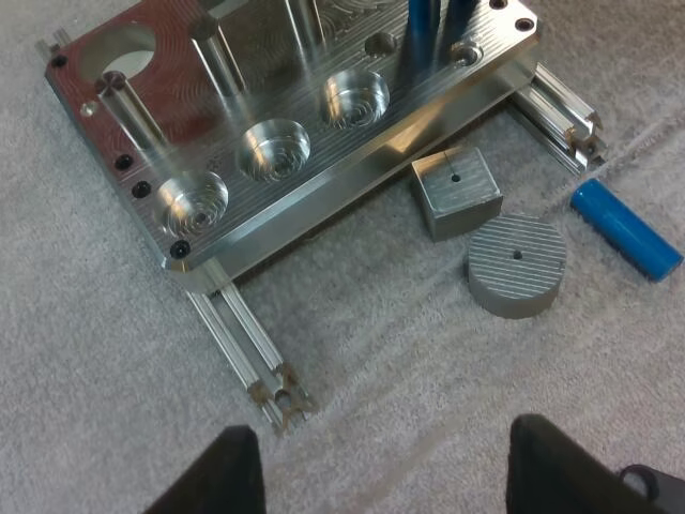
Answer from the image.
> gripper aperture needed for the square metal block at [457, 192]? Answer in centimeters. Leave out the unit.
4.2
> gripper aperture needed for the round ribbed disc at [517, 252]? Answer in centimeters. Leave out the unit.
4.8
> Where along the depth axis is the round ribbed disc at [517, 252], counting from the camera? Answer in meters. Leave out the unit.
0.337
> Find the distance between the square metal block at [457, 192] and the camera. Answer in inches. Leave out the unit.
14.0
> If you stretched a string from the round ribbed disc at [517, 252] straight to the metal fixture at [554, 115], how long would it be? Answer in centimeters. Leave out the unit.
9.3
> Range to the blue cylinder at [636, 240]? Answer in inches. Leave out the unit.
13.6
